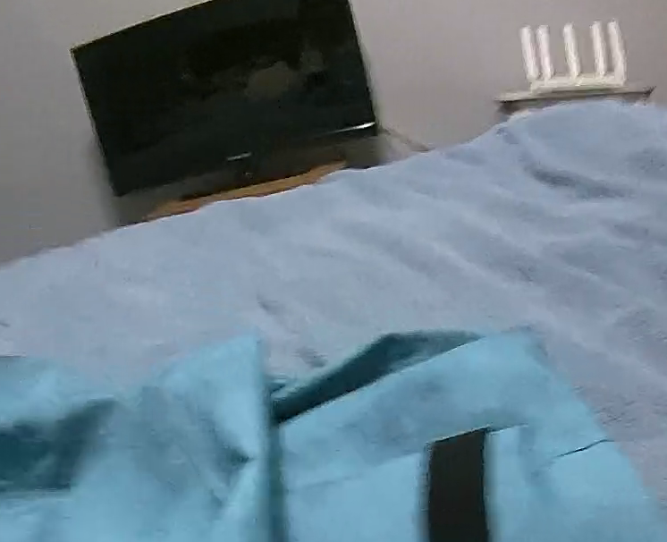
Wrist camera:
Q: The black strap @ (457, 497) further away than the spot at (654, 40)? Reply YES or NO.
A: NO
Q: how far is it the black strap @ (457, 497) to the spot at (167, 199)
Reply in plain English.
A: About 1836 mm, straight-line.
Q: Which is further off, the spot at (316, 538) or the spot at (116, 251)? Reply in plain English.
A: Probably the spot at (116, 251).
Q: Depth of the spot at (180, 227) from the viewer? Reply in plain English.
A: 952 mm, roughly.
Q: distance the spot at (180, 227) and the spot at (613, 296)
Reply in plain English.
A: I get 674 mm.
Q: distance from camera to the spot at (137, 35)? Reply in plain English.
A: Maybe 1756 mm.
